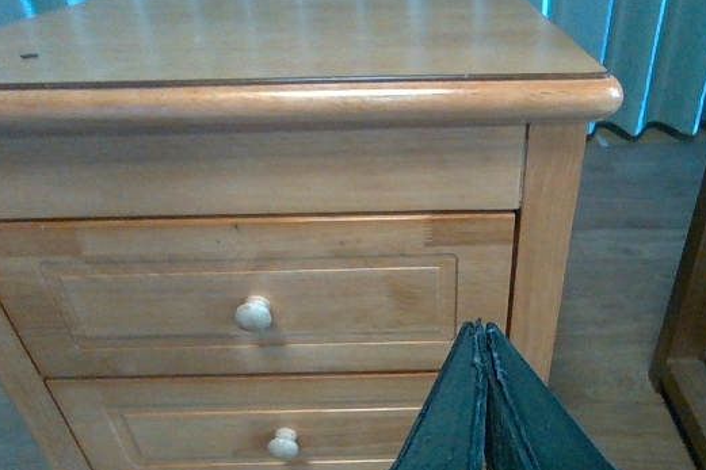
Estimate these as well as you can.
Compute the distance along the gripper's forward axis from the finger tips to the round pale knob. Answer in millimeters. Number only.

217

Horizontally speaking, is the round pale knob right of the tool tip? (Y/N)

N

